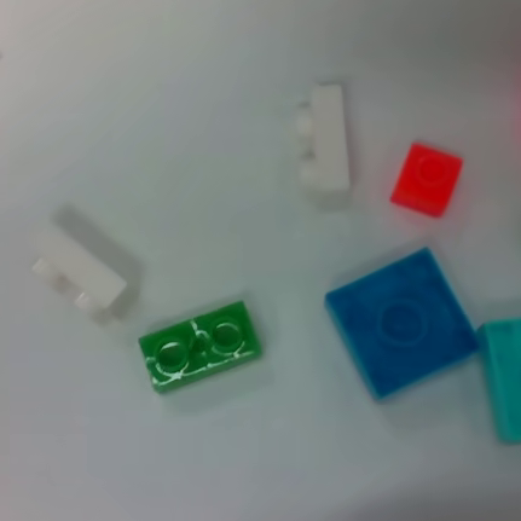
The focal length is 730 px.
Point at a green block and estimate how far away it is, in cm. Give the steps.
Pixel: (215, 341)
Edge pixels: (147, 367), (252, 328)
Size in the image = √((252 − 147)² + (367 − 328)²) = 112 px
True size ≈ 3.1 cm
Depth = focal length × true size ÷ size in the image = 730 × 3.1 ÷ 112 = 20.2 cm
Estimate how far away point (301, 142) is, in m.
0.224
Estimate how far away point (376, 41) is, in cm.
23.1
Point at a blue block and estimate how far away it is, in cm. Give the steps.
Pixel: (401, 320)
Edge pixels: (376, 270), (429, 375)
Size in the image = √((429 − 376)² + (375 − 270)²) = 118 px
True size ≈ 3.2 cm
Depth = focal length × true size ÷ size in the image = 730 × 3.2 ÷ 118 = 19.8 cm
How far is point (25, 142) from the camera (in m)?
0.226
